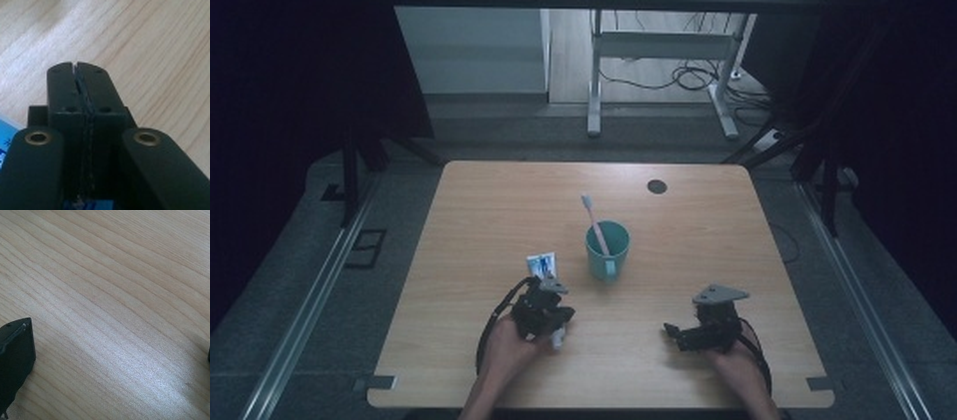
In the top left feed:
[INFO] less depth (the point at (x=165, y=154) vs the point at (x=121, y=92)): The point at (x=165, y=154).
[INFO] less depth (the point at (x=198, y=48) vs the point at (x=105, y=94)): The point at (x=105, y=94).
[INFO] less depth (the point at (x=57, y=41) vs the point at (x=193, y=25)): The point at (x=57, y=41).
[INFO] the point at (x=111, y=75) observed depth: 5.6in.
